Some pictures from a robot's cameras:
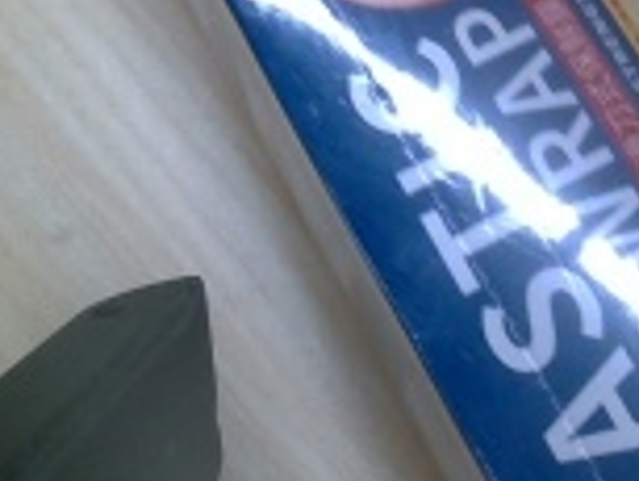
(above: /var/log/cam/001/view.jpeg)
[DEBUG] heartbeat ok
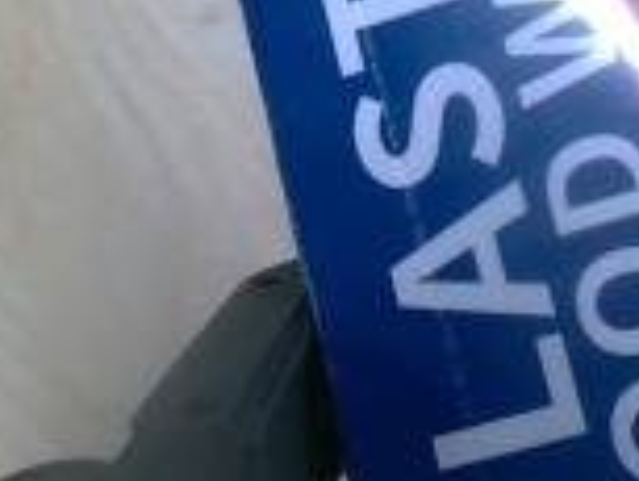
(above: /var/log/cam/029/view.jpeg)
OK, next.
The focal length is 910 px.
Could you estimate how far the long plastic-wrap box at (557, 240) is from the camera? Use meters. 0.075
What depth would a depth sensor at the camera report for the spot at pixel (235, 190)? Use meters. 0.145
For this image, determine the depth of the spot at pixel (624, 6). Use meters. 0.076
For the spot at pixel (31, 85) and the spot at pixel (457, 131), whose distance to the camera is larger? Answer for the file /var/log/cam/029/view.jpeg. spot at pixel (31, 85)
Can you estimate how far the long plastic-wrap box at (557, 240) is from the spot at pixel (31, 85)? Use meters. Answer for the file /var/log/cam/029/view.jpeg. 0.105
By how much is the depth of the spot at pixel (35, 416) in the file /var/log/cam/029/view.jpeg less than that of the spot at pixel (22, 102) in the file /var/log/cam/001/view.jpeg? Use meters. 0.033
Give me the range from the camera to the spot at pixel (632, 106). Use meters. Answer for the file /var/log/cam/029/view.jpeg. 0.075
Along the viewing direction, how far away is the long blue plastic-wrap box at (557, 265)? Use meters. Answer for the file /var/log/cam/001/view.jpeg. 0.107
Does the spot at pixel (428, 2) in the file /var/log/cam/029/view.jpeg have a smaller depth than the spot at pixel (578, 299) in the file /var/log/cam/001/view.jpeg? yes
